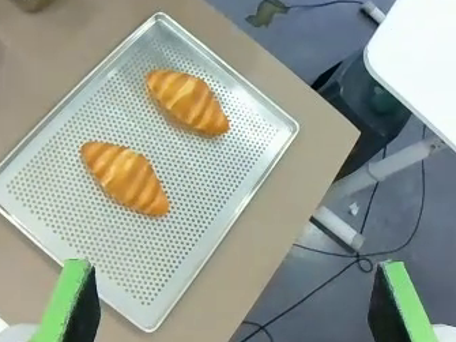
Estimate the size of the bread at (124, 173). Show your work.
Physical size ~ 12.8 cm
Opposite edges: (101, 141), (156, 215)
Size in pixels = sqrt((156 - 101)**2 + (215 - 141)**2) = 92 px
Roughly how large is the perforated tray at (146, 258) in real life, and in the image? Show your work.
Physical size ~ 30.9 cm
Opposite edges: (64, 98), (225, 232)
Size in pixels = sqrt((225 - 64)**2 + (232 - 98)**2) = 209 px
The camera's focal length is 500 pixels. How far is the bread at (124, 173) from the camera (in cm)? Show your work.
Distance from the camera = focal length * physical size / size in pixels = 500 * 12.8 / 92 = 69.6 cm
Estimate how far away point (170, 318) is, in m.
0.647
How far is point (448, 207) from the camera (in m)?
1.959
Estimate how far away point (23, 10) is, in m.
0.727
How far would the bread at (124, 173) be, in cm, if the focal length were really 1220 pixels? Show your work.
Distance from the camera = focal length * physical size / size in pixels = 1220 * 12.8 / 92 = 169.7 cm
